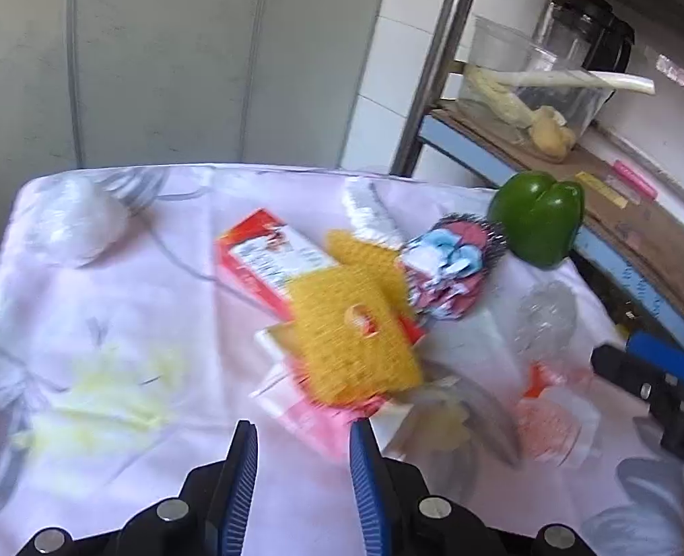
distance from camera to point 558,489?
205 mm
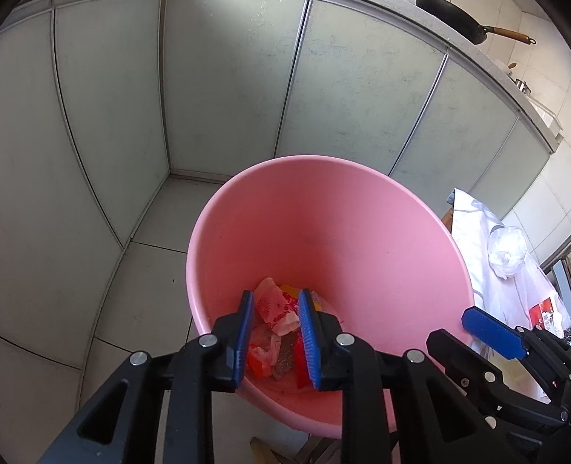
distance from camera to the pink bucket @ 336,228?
252 mm
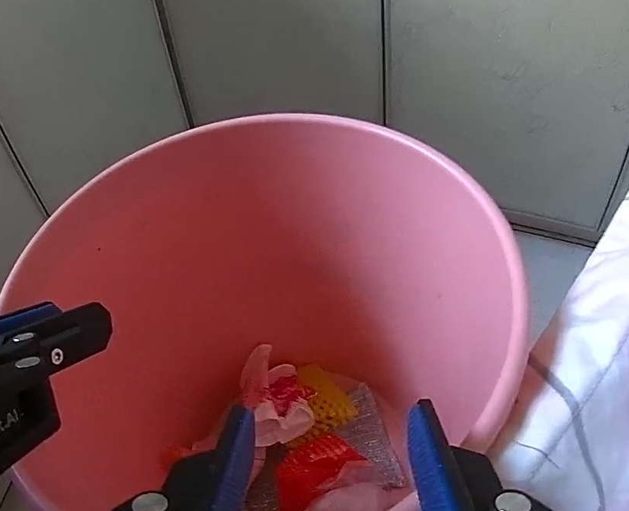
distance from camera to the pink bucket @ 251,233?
290 mm
